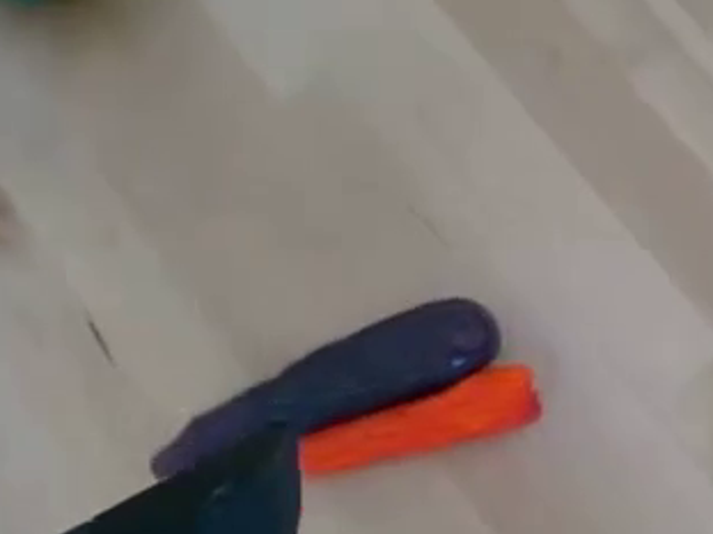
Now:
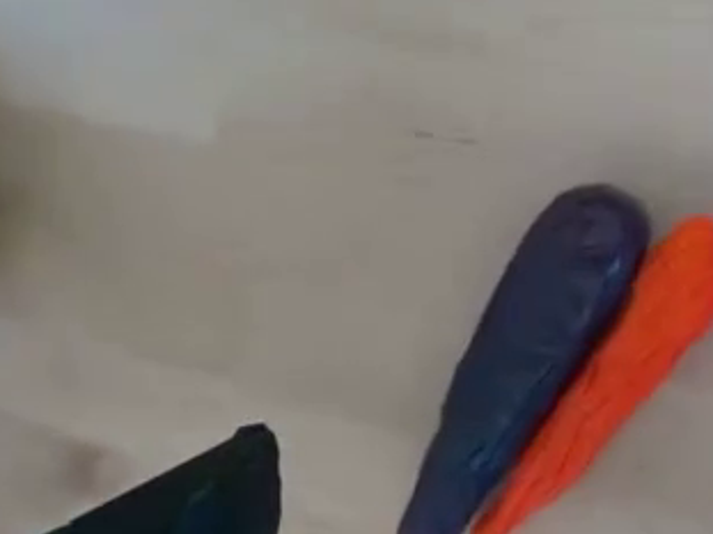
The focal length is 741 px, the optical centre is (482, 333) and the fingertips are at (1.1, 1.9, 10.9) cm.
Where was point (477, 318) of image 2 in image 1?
[351, 332]
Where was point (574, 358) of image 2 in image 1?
[393, 397]
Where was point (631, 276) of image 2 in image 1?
[465, 374]
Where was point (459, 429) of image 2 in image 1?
[285, 389]
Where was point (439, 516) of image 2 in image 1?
[226, 431]
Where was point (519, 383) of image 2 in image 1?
[346, 385]
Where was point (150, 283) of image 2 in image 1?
[158, 141]
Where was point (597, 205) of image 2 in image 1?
[477, 319]
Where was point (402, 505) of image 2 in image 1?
[202, 410]
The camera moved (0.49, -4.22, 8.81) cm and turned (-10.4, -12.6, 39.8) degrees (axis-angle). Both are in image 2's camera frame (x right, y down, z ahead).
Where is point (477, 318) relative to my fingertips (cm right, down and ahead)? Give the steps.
In image 1: (351, 332)
Lens distortion: small
With the camera's turn undone = (351, 332) rotated by (10.4, 12.6, -39.8) degrees = (487, 237)
Shift in y = 237 − 318 = -81 px
Pixels from centre = 237 − 333 = -96 px
Depth = (focal length × move down − pixels from centre × move ahead) ÷ shift = (741 × (-4.22) − (-96) × 8.81) ÷ (-81) = (-3127.02 − (-845.76)) ÷ (-81) = -2281.26 ÷ (-81) = 28.2 cm
Right of the camera = (x − centre x) × depth ÷ focal length = (477 − 482) × 28.2 ÷ 741 = -0.2 cm
Down from the camera = (y − centre y) × depth ÷ focal length = (318 − 333) × 28.2 ÷ 741 = -0.6 cm
From the fingertips = (right, down, depth) − fingertips = (-0.2, -0.6, 28.2) − (1.1, 1.9, 10.9) = (-1.3, -2.5, 17.3) cm
Between the fingers? no
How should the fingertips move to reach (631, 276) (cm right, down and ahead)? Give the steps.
In image 1: (465, 374)
Lens distortion: small
With the camera's turn undone = (465, 374) rotated by (10.4, 12.6, -39.8) degrees = (603, 194)
Shift in y = 194 − 276 = -82 px
Pixels from centre = 194 − 333 = -139 px
Depth = (focal length × move down − pixels from centre × move ahead) ÷ shift = (741 × (-4.22) − (-139) × 8.81) ÷ (-82) = (-3127.02 − (-1224.59)) ÷ (-82) = -1902.43 ÷ (-82) = 23.2 cm
Right of the camera = (x − centre x) × depth ÷ focal length = (631 − 482) × 23.2 ÷ 741 = 4.7 cm
Down from the camera = (y − centre y) × depth ÷ focal length = (276 − 333) × 23.2 ÷ 741 = -1.8 cm
From the fingertips = (right, down, depth) − fingertips = (4.7, -1.8, 23.2) − (1.1, 1.9, 10.9) = (3.6, -3.7, 12.3) cm
Between the fingers? no
